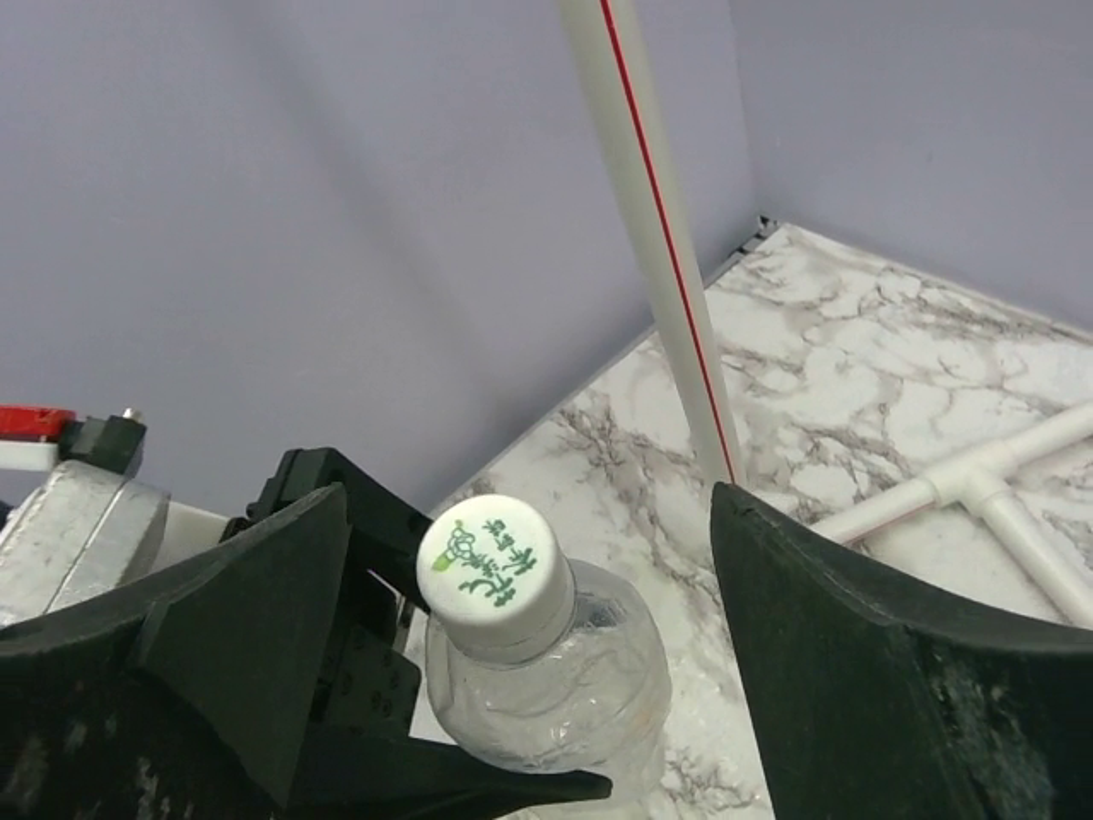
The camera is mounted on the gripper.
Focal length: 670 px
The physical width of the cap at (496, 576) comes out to 30 mm.
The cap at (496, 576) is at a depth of 139 mm.
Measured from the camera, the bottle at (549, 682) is 167 mm away.
